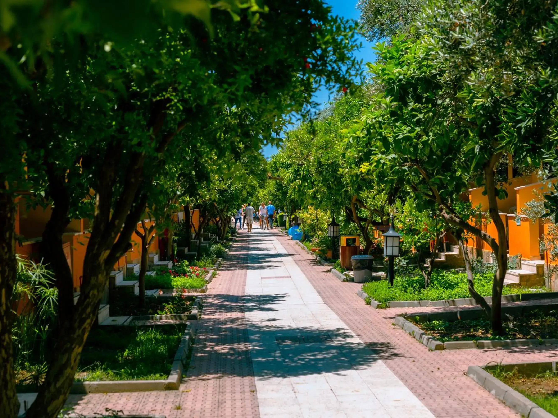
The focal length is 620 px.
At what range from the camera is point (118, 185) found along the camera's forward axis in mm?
7550

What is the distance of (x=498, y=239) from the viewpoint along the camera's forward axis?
33.0 feet

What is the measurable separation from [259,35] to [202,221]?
22.1 meters

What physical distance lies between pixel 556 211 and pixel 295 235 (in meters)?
34.9

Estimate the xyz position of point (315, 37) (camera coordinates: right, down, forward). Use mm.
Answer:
(369, -1740, 6324)

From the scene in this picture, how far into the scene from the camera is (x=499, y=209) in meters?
19.7

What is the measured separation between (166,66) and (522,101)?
398 cm

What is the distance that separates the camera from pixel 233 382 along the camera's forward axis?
8.18 metres

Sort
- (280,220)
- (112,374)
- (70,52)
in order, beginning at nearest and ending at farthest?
(70,52) → (112,374) → (280,220)

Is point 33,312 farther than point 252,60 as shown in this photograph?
Yes

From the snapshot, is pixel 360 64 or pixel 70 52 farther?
pixel 360 64

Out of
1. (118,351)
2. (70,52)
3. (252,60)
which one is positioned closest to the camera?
(70,52)

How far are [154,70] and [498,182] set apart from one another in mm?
14414

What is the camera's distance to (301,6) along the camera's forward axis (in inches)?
244

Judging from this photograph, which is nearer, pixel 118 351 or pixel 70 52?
pixel 70 52

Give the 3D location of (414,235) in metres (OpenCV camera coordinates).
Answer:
(3.41, 0.68, 15.72)

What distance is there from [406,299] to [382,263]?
20.9ft

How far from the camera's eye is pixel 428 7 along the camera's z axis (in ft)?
25.3

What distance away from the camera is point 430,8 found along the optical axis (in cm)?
765

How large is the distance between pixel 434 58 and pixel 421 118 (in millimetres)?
1199

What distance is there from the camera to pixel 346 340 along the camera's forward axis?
35.0 feet

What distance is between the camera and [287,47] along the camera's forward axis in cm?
615

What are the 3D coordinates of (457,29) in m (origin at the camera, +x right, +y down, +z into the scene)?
(1.99, -2.00, 6.97)
